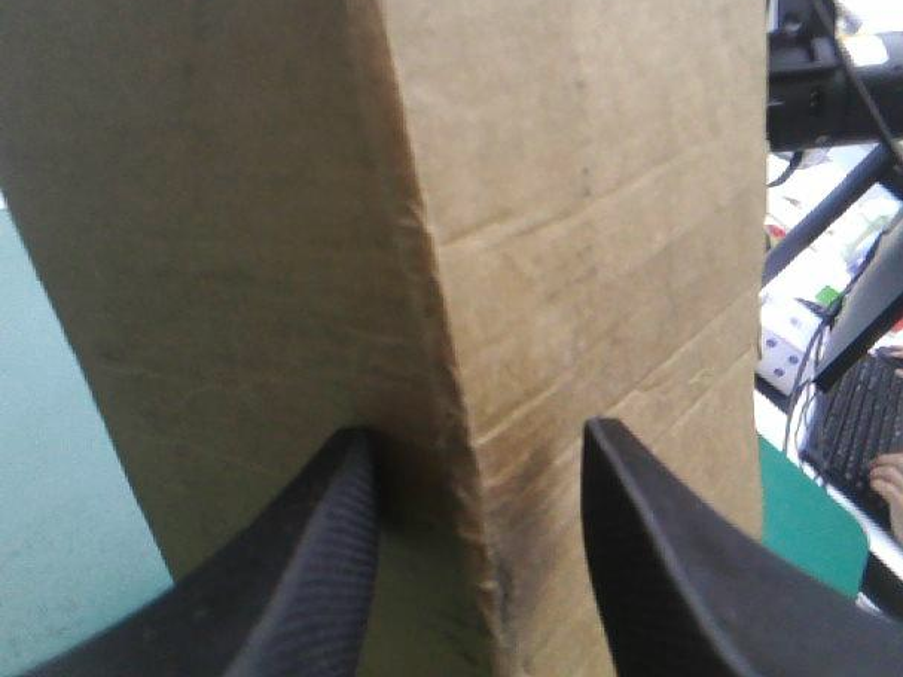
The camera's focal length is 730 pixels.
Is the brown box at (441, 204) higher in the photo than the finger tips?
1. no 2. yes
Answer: 2.
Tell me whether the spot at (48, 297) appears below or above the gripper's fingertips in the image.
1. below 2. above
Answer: 2.
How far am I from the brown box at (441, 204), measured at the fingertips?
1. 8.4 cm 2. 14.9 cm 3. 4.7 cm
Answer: 3.
